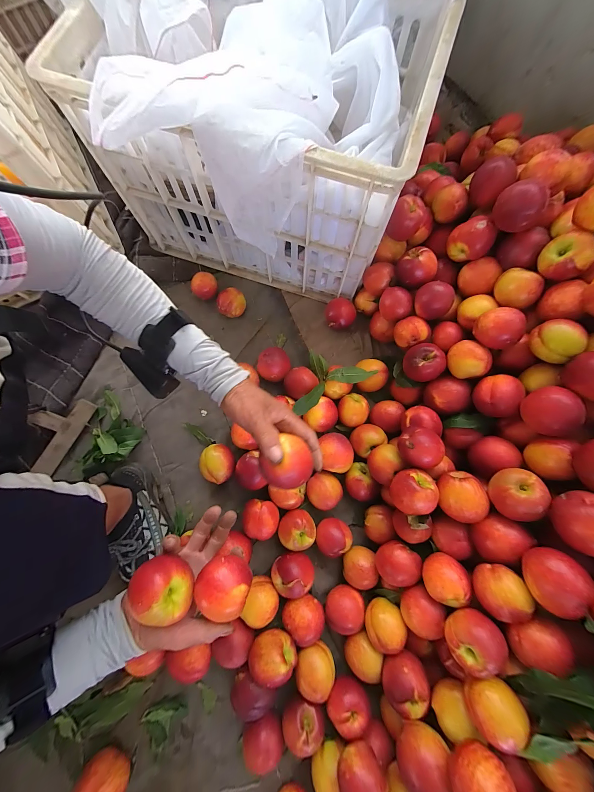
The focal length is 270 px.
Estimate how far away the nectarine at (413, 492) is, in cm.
39.9
